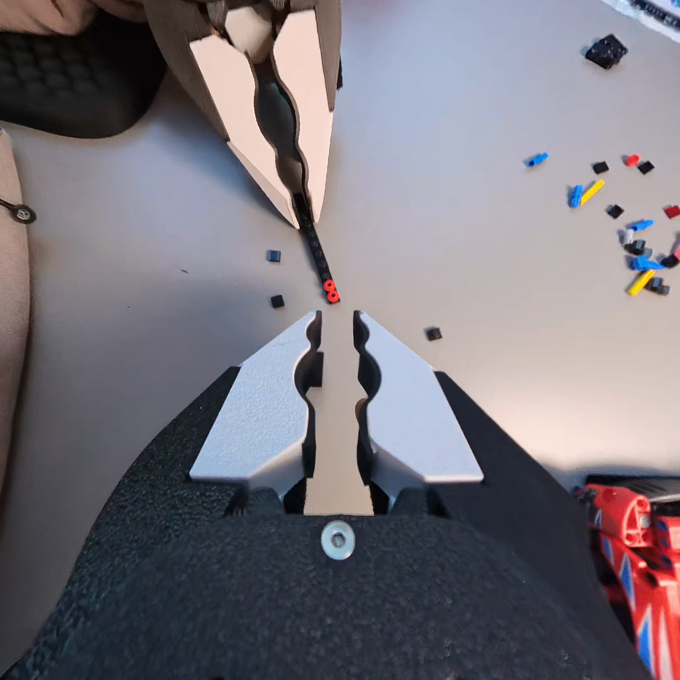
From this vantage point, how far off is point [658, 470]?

Close to 7.3 inches.

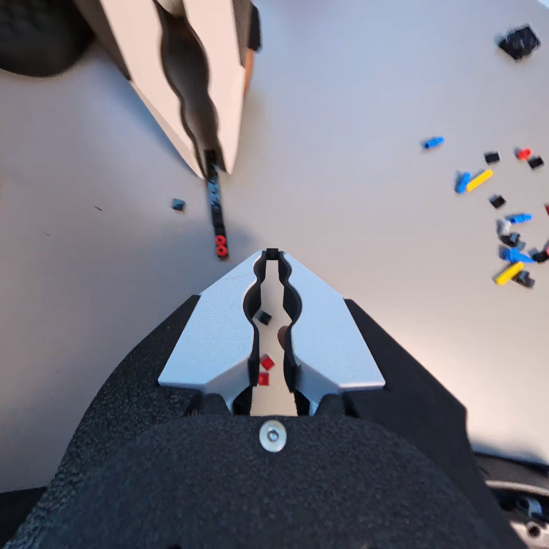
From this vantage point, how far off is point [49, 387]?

Close to 6.9 inches.

